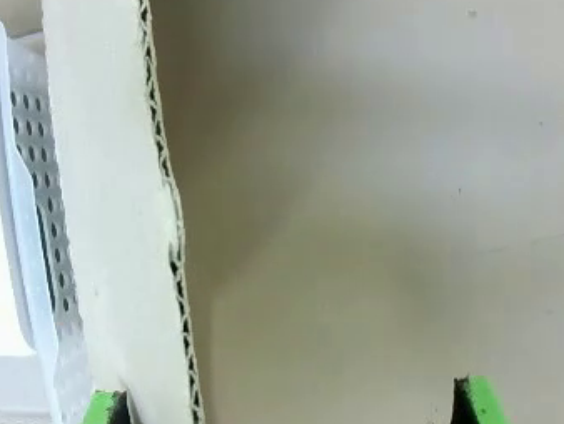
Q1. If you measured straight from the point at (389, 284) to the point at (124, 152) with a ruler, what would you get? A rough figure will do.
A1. 7 inches

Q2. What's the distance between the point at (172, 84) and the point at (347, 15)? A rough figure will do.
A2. 4 inches

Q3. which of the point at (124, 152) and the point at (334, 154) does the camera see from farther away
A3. the point at (334, 154)

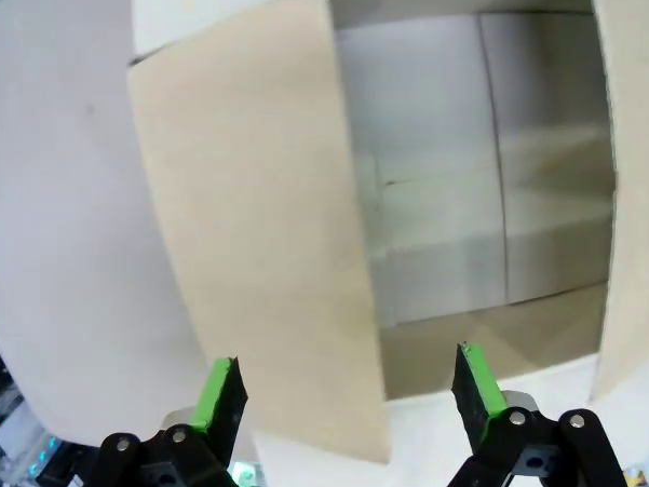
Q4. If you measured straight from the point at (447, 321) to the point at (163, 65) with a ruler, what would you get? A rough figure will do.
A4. 11 inches

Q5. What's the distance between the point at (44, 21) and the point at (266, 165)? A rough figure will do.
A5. 12 inches

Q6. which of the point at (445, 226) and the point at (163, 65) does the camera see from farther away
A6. the point at (445, 226)

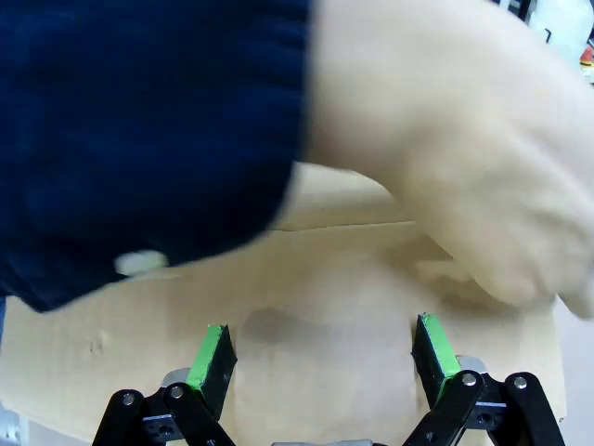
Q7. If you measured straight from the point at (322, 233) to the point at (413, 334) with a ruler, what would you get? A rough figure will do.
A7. 3 inches

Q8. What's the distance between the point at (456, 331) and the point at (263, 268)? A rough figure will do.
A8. 4 inches

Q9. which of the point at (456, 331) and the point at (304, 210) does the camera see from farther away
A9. the point at (304, 210)

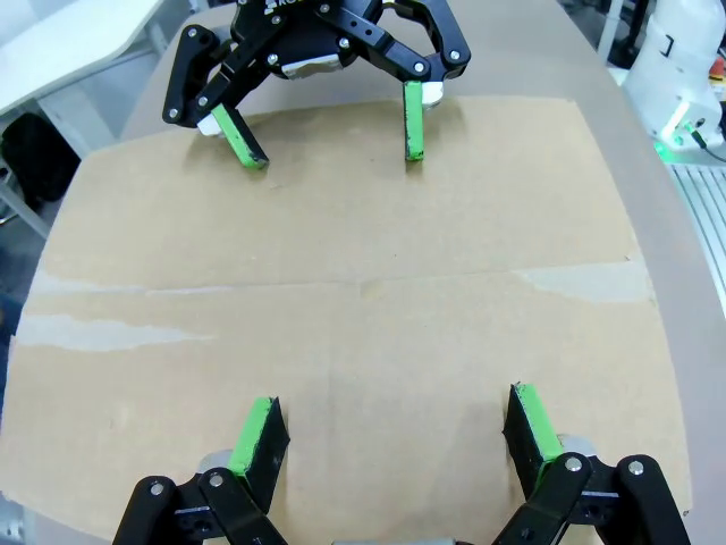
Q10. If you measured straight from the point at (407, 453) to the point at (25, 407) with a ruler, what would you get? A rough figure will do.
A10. 8 inches

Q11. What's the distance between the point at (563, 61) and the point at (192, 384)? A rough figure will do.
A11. 20 inches

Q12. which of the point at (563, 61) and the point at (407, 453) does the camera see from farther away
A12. the point at (563, 61)

